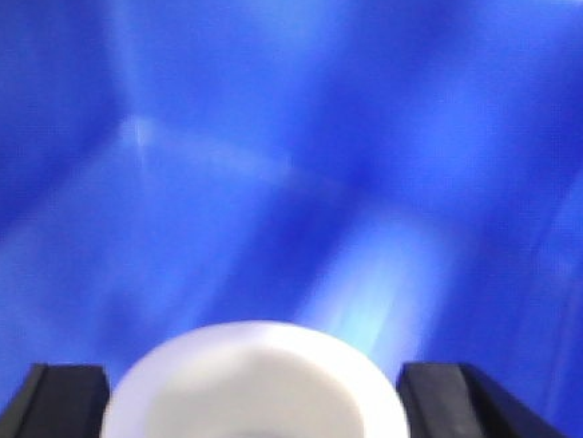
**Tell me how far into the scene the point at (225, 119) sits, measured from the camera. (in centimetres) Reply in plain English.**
The distance between the lens and the point at (225, 119) is 42.7 cm.

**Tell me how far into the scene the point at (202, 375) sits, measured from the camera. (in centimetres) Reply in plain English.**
The distance between the lens and the point at (202, 375) is 10.7 cm.

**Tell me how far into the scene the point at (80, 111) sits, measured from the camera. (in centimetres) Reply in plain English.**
The distance between the lens and the point at (80, 111) is 39.4 cm.

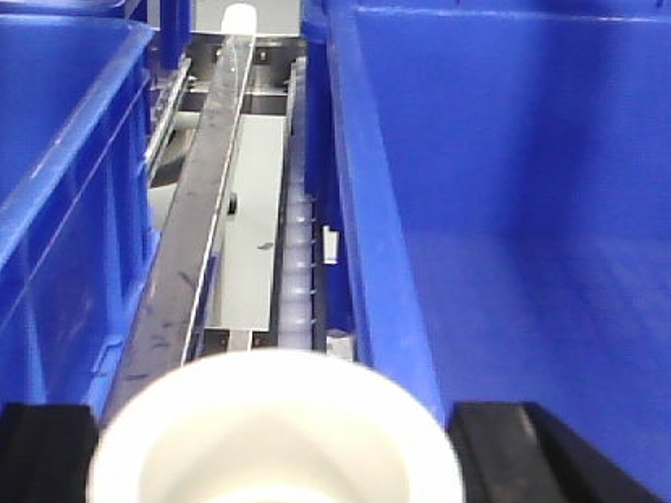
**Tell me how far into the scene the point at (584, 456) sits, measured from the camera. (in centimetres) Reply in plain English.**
The distance between the lens and the point at (584, 456) is 9.9 cm.

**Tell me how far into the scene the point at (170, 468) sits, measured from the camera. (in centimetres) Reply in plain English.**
The distance between the lens and the point at (170, 468) is 9.9 cm.

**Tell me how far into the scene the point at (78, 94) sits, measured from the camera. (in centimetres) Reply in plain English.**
The distance between the lens and the point at (78, 94) is 49.9 cm.

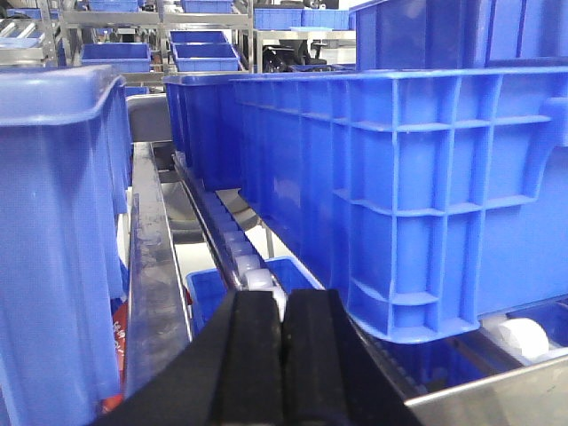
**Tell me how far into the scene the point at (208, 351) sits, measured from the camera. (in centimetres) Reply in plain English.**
The distance between the lens and the point at (208, 351) is 8.4 cm.

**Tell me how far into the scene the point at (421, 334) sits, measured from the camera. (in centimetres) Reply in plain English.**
The distance between the lens and the point at (421, 334) is 26.4 cm.

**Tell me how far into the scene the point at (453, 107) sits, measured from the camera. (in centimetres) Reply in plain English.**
The distance between the lens and the point at (453, 107) is 23.8 cm.

